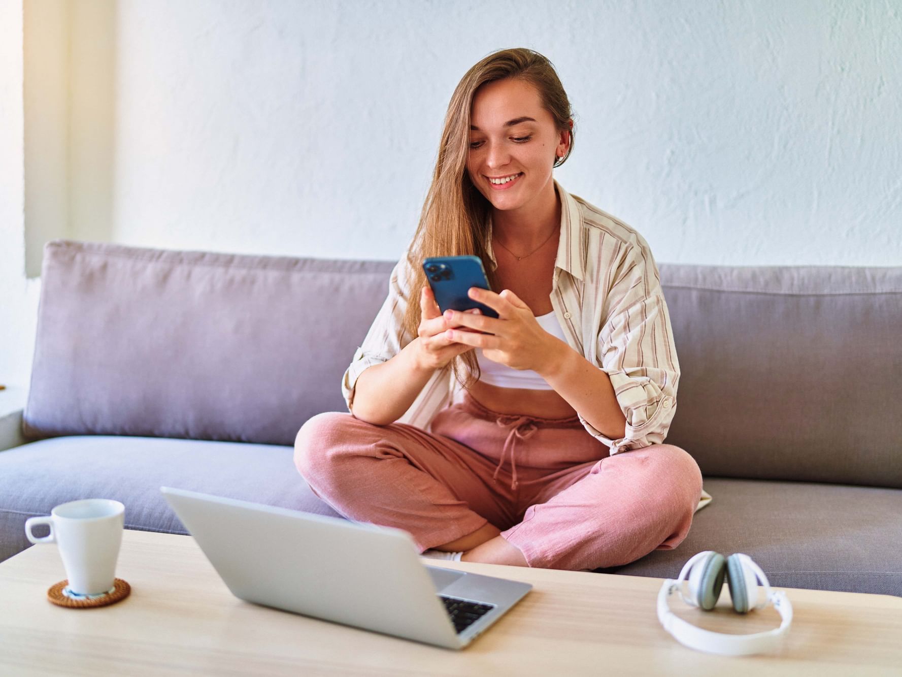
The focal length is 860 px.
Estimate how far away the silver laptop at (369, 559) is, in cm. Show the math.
Opposite edges: (166, 500), (531, 587)
Actual size: about 36.3 cm
Apparent size = sqrt((531 - 166)^2 + (587 - 500)^2) = 375 px
Depth = focal length * actual size / apparent size = 860 * 36.3 / 375 = 83.2 cm
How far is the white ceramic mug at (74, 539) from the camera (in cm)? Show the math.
Opposite edges: (25, 532), (122, 532)
Actual size: about 10.2 cm
Apparent size = 122 - 25 = 97 px
Depth = focal length * actual size / apparent size = 860 * 10.2 / 97 = 90.4 cm
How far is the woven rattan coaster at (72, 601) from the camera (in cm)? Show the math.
Opposite edges: (47, 595), (130, 592)
Actual size: about 8.8 cm
Apparent size = sqrt((130 - 47)^2 + (595 - 592)^2) = 83 px
Depth = focal length * actual size / apparent size = 860 * 8.8 / 83 = 91.2 cm
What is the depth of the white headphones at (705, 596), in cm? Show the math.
Opposite edges: (656, 607), (792, 607)
Actual size: about 14.1 cm
Apparent size = 792 - 656 = 136 px
Depth = focal length * actual size / apparent size = 860 * 14.1 / 136 = 89.2 cm
